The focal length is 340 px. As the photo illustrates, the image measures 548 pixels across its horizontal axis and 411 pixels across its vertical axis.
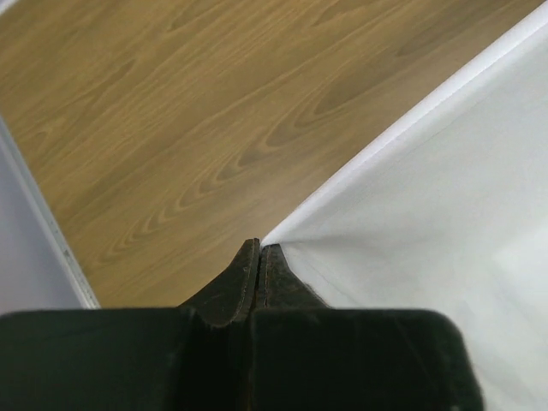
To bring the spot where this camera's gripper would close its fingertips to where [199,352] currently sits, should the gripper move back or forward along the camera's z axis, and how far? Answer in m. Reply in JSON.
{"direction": "back", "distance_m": 0.105}

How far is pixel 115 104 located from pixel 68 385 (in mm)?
400

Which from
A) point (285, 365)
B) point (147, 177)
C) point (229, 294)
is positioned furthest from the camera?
point (147, 177)

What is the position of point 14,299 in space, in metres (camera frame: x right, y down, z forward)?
(-0.280, 0.095, 0.355)

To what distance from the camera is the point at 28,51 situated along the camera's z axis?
0.39 metres

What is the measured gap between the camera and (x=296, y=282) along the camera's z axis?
96 mm

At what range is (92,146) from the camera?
37.5 cm

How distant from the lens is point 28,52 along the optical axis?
1.277 ft

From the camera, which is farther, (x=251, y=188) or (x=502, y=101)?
(x=251, y=188)

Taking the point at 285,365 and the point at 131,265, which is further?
the point at 131,265

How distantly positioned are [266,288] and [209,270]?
0.897 feet

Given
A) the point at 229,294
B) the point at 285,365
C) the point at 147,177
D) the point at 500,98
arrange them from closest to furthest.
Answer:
the point at 285,365 < the point at 229,294 < the point at 500,98 < the point at 147,177

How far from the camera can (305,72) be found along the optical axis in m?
0.33

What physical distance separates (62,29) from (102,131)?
0.13 m

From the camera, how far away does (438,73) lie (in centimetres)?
31.3

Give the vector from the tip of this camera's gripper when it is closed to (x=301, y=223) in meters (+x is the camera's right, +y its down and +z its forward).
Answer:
(0.019, -0.009, 0.028)

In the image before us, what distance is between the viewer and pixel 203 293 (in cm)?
8.8

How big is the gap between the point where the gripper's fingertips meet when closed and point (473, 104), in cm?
12.9

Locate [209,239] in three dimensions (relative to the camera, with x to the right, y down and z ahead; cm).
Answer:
(-7.0, 3.0, 35.2)

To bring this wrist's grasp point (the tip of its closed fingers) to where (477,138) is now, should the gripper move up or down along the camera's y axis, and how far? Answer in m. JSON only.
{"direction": "up", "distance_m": 0.056}

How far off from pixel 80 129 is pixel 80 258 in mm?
146

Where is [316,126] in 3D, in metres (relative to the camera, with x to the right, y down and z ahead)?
(0.040, -0.083, 0.333)

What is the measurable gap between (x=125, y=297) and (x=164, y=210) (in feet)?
0.35

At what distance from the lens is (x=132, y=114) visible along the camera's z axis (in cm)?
36.7

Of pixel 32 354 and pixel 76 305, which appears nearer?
pixel 32 354

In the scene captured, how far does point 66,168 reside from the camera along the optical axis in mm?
381

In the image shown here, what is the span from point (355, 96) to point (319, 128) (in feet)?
0.15
